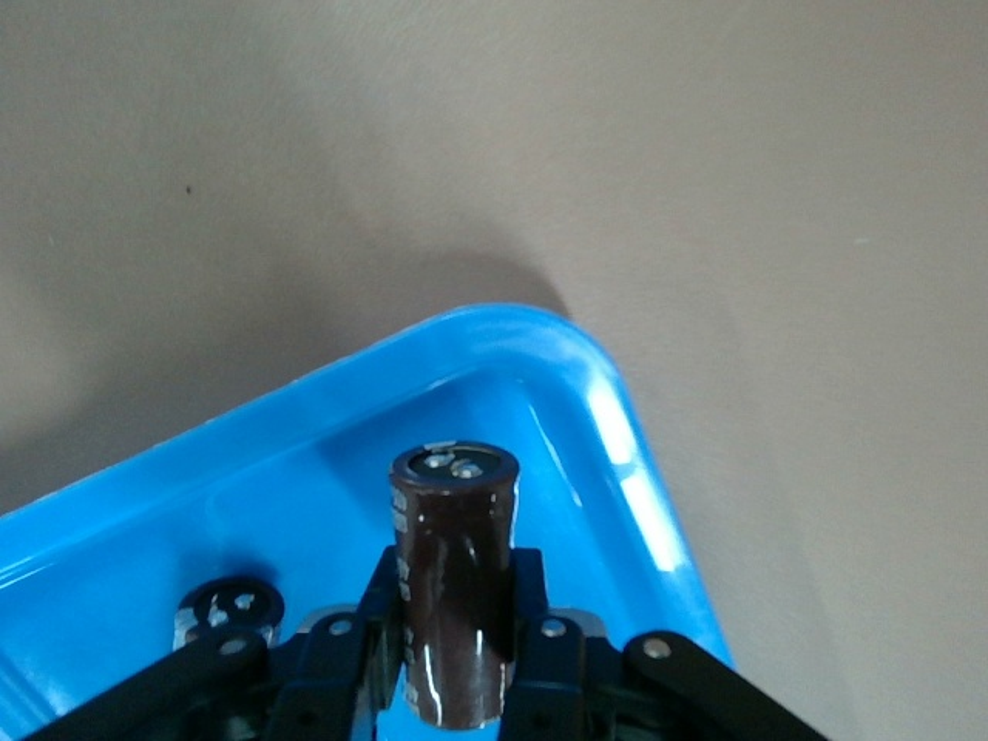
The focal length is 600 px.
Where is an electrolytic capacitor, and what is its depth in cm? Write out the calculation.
Pixel: (454, 581)
Edges: (399, 585), (513, 585)
Size in the image = 513 - 399 = 114 px
True size: about 2.6 cm
Distance from the camera = focal length * true size / size in the image = 600 * 2.6 / 114 = 13.7 cm
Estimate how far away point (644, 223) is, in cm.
17.2
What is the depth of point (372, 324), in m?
0.174
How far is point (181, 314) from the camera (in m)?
0.168
